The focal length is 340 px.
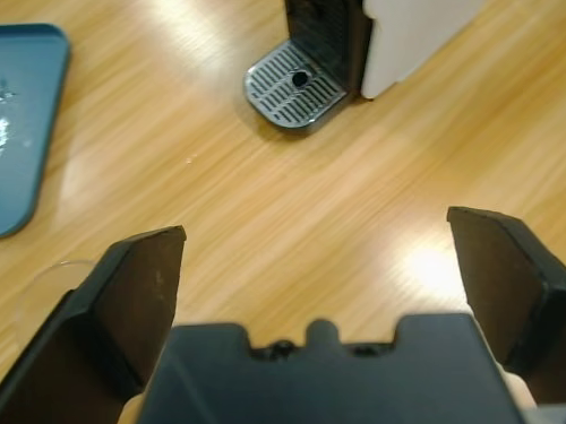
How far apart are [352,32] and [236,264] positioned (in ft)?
0.695

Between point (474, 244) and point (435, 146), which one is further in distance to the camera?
point (435, 146)

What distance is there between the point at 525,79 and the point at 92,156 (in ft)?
1.490

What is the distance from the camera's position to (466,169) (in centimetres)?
32.5

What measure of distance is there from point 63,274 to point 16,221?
72mm

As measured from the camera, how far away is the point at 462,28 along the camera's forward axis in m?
0.381

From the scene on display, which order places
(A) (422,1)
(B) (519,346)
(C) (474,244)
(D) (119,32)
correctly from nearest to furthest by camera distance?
1. (B) (519,346)
2. (C) (474,244)
3. (A) (422,1)
4. (D) (119,32)

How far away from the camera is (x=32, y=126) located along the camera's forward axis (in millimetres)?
370

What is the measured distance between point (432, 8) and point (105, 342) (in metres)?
0.342

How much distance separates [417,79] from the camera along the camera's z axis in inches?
14.29

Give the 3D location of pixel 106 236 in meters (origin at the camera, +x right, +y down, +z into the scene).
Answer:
(-0.162, 0.024, 0.327)

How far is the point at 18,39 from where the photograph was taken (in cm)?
40.8

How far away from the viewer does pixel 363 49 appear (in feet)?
0.956

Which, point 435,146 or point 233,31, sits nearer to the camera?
point 435,146

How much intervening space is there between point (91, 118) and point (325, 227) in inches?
10.33

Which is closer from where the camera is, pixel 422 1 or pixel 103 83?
pixel 422 1

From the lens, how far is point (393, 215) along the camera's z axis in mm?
314

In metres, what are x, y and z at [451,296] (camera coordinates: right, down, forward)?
(0.151, 0.076, 0.285)

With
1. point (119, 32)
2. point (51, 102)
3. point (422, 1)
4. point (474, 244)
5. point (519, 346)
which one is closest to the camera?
point (519, 346)

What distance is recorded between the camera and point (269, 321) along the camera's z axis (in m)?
0.290

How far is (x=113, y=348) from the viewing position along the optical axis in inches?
3.15

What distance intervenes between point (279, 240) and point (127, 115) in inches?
7.99

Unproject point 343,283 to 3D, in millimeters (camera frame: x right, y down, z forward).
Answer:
(55, 64, 296)
